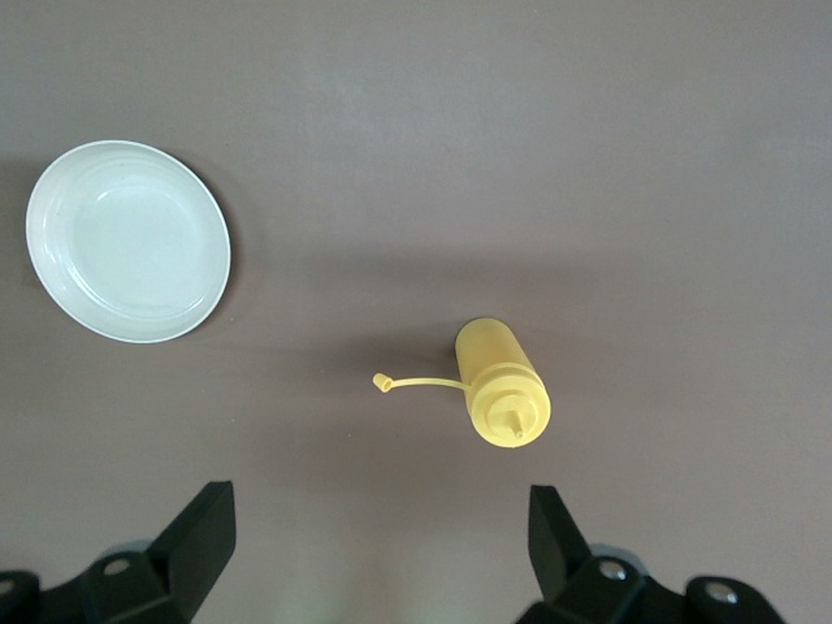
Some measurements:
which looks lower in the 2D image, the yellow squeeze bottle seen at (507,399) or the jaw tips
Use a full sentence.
The jaw tips are lower in the 2D image.
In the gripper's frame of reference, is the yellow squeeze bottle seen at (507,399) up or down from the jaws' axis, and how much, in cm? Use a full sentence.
The TCP, moving up or down in the tool frame to center on the yellow squeeze bottle seen at (507,399), needs to go 2.2 centimeters down.
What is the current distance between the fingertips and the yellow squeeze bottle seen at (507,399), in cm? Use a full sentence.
The gap from the gripper tips to the yellow squeeze bottle seen at (507,399) is around 20.3 centimeters.
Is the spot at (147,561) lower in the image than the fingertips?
Yes.
